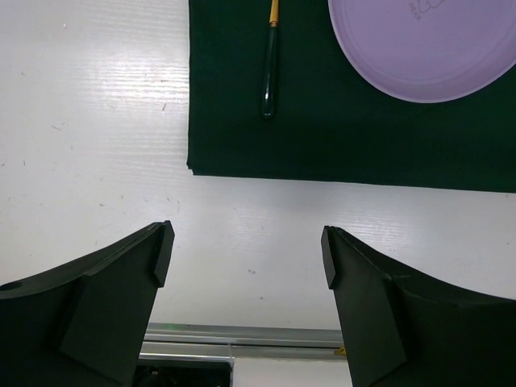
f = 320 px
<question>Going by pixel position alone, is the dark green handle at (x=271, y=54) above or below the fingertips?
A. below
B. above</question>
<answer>B. above</answer>
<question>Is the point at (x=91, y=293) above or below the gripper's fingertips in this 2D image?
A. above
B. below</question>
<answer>B. below</answer>
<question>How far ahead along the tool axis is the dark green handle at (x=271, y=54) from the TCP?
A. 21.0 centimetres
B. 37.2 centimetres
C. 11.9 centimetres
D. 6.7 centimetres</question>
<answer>A. 21.0 centimetres</answer>
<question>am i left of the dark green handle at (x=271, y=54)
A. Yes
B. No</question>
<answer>A. Yes</answer>
